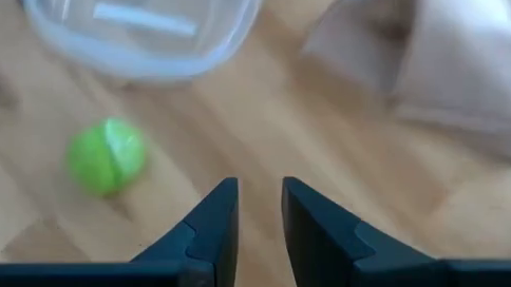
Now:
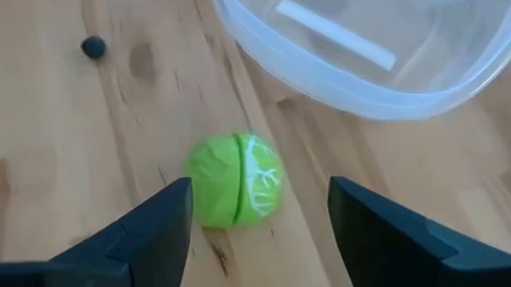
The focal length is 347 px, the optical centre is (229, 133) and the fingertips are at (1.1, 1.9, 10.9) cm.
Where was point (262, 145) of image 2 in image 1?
[118, 123]
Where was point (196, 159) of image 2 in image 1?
[74, 153]
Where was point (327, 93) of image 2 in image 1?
[154, 70]
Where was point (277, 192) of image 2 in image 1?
[140, 151]
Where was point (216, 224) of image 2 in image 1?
[108, 190]
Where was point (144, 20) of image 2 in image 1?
out of view
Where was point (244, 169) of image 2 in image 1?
[109, 146]
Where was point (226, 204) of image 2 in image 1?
[107, 174]
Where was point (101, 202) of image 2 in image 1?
[13, 213]
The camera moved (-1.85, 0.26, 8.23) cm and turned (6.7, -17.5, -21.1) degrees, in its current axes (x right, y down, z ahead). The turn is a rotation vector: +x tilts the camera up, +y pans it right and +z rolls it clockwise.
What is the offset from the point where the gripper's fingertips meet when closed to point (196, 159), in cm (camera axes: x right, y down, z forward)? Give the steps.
Same point in image 1: (74, 153)
Lens distortion: small, but there's too little parallax to triangulate reliably
Depth ≈ 17.7 cm
Right of the camera = (x - centre x) * depth / focal length = (196 - 229) * 17.7 / 347 = -1.7 cm
Down from the camera = (y - centre y) * depth / focal length = (159 - 133) * 17.7 / 347 = 1.3 cm
Offset = (right, down, depth) - fingertips = (-1.7, 1.3, 17.7) - (1.1, 1.9, 10.9) = (-2.8, -0.6, 6.8) cm
Would closing now pinch that exact spot? no
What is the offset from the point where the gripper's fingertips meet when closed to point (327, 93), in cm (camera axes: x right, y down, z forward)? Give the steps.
Same point in image 1: (154, 70)
Lens distortion: small
Corrected for the turn = (154, 70) rotated by (-6.7, 17.5, 21.1) degrees = (279, 108)
Parallax in x = 279 - 327 = -48 px
Pixels from centre = 279 - 229 = 50 px
Depth = (focal length * move right - pixels from centre * move ahead) / parallax = (347 * (-1.85) - 50 * 8.23) / (-48) = (-641.95 - 411.5) / (-48) = -1053.45 / (-48) = 21.9 cm
Right of the camera = (x - centre x) * depth / focal length = (327 - 229) * 21.9 / 347 = 6.2 cm
Down from the camera = (y - centre y) * depth / focal length = (93 - 133) * 21.9 / 347 = -2.5 cm
Offset = (right, down, depth) - fingertips = (6.2, -2.5, 21.9) - (1.1, 1.9, 10.9) = (5.1, -4.4, 11.0) cm
Would closing now pinch that exact spot? no
